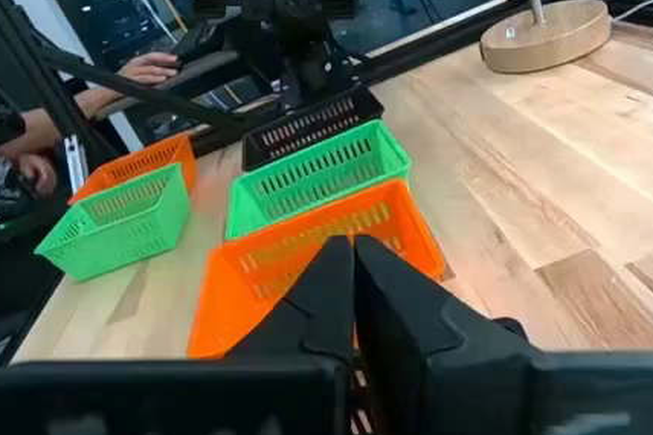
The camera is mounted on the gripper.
Operator: What depth does the camera see the bright green basket at [119, 228] at? Roughly is fine.
Robot: Approximately 51cm
Operator: How far do I need to slide sideways to line up with the bright green basket at [119, 228]? Roughly is fine.
Robot: 20cm left
